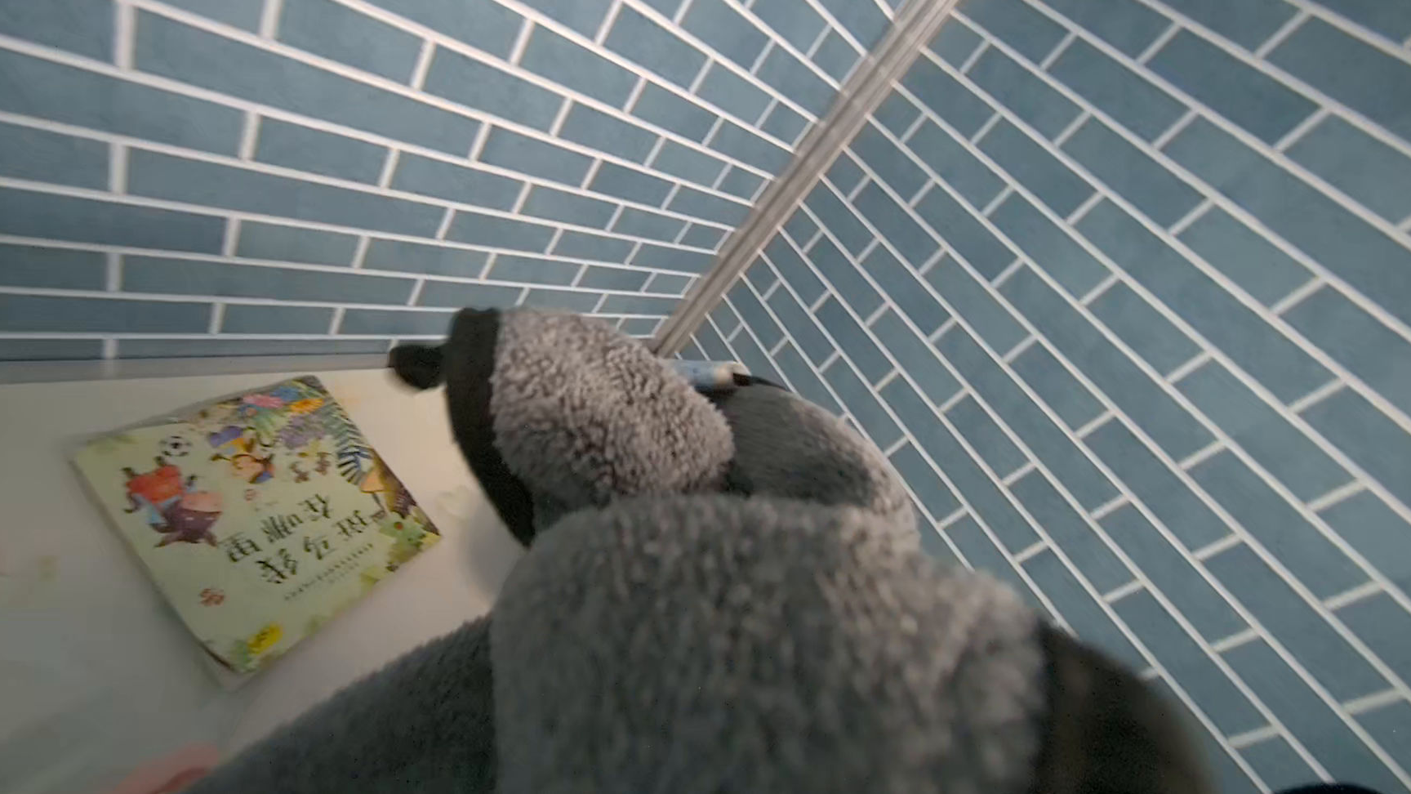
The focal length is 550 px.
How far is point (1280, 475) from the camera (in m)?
0.46
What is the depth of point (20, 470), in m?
0.34
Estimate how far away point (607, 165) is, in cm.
55.3
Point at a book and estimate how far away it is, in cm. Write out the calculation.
Location: (266, 519)
Endpoints: (186, 409), (338, 612)
Apparent size = sqrt((338 - 186)^2 + (612 - 409)^2) = 254 px
Actual size ≈ 18.8 cm
Depth = focal length * actual size / apparent size = 550 * 18.8 / 254 = 40.7 cm
